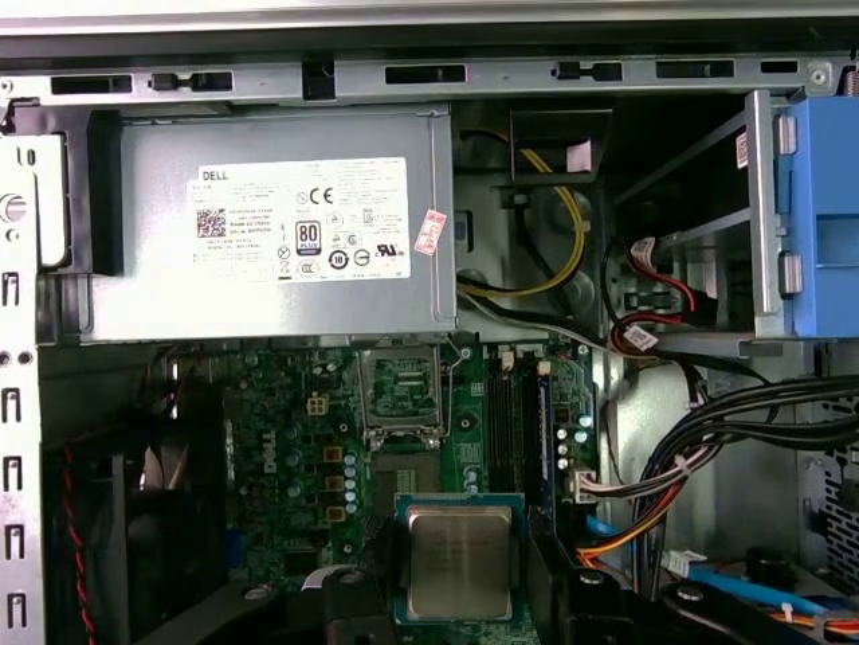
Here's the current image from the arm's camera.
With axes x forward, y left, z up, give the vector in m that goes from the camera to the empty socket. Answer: (0.326, 0.016, -0.089)
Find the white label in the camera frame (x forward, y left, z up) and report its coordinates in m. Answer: (0.186, 0.056, 0.035)
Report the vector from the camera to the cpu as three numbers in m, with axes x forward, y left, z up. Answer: (0.149, -0.008, -0.066)
